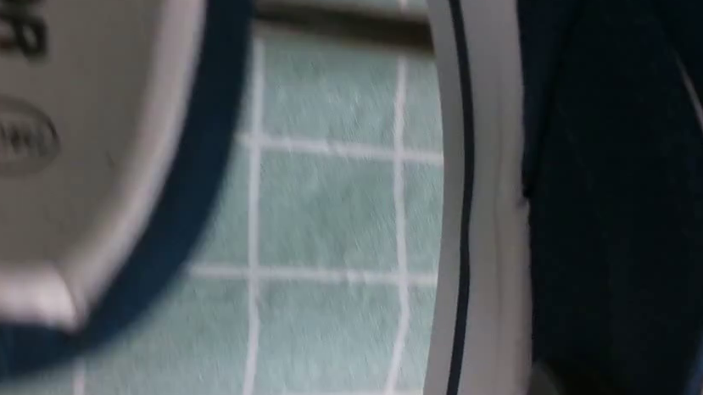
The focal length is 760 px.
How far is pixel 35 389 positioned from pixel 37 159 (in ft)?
0.357

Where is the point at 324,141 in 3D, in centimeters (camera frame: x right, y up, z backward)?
(-0.9, 1.8, -24.4)

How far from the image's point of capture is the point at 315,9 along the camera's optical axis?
0.807 feet

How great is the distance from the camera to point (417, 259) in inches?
9.91

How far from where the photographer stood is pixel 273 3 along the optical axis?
0.791 ft

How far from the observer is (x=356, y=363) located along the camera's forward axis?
242 mm

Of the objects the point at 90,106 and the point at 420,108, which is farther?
the point at 420,108

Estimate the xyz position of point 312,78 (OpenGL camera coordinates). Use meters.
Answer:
(-0.012, 0.038, -0.244)

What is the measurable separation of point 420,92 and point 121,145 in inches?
5.70

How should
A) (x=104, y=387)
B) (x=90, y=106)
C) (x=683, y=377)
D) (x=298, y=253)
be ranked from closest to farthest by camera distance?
(x=683, y=377)
(x=90, y=106)
(x=104, y=387)
(x=298, y=253)

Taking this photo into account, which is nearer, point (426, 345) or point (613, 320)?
point (613, 320)

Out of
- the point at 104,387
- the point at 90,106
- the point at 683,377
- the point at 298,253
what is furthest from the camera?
the point at 298,253

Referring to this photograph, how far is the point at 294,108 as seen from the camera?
0.793 ft

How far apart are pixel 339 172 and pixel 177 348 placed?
0.075 m

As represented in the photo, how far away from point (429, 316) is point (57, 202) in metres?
0.153

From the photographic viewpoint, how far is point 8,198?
0.121 meters

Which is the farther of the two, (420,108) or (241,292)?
(420,108)

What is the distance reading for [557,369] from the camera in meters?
0.110

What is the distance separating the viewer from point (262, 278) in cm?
23.3

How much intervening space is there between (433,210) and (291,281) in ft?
0.179

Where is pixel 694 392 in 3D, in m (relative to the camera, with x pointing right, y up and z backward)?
(0.042, -0.024, -0.097)

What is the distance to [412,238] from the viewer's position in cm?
25.2

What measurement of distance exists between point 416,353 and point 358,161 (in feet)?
0.214
